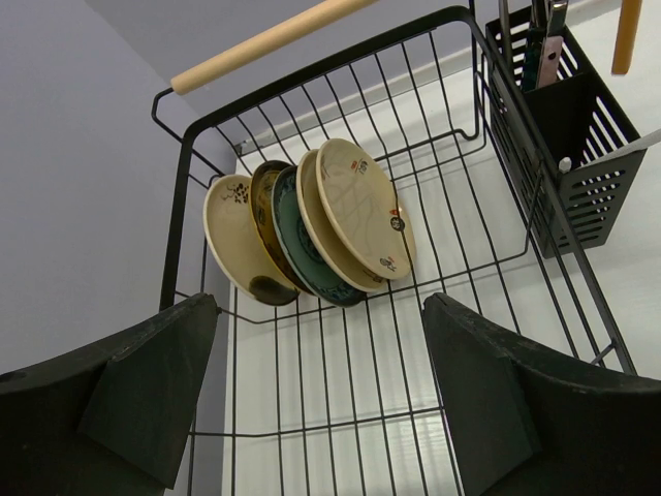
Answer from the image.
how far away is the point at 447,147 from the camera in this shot 474 mm
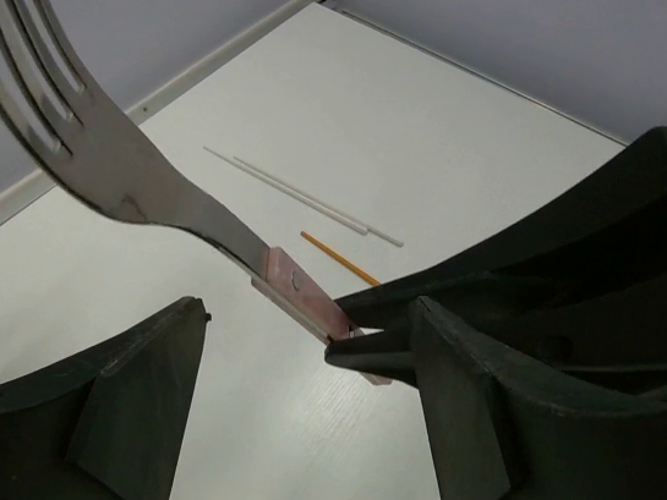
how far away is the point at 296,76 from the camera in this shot 684 mm
